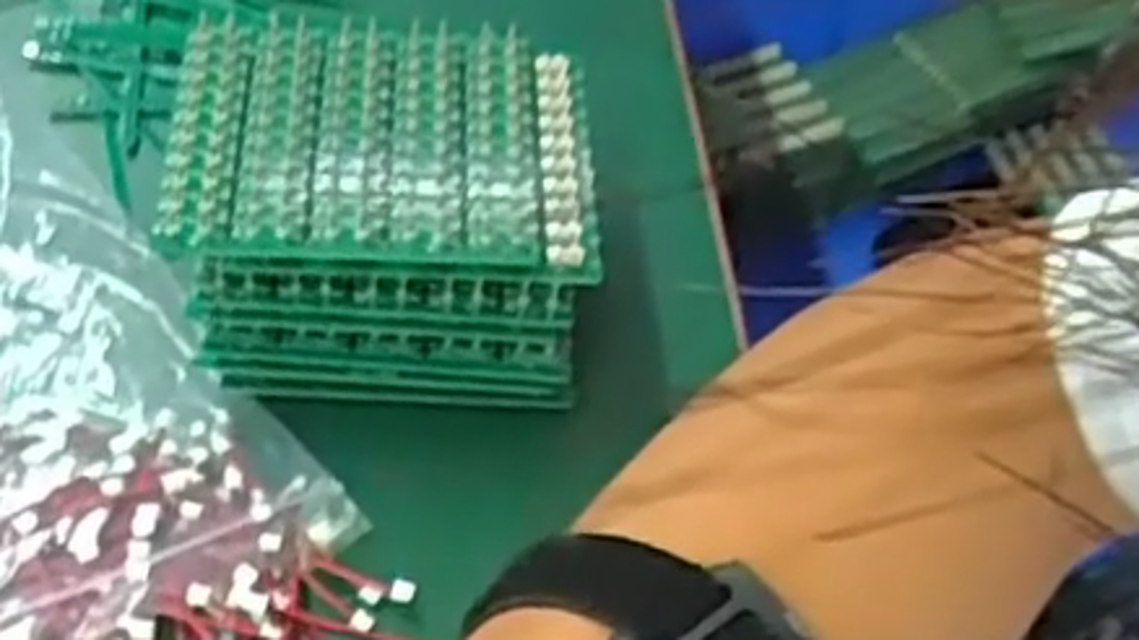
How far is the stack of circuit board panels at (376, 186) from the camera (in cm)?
38.6
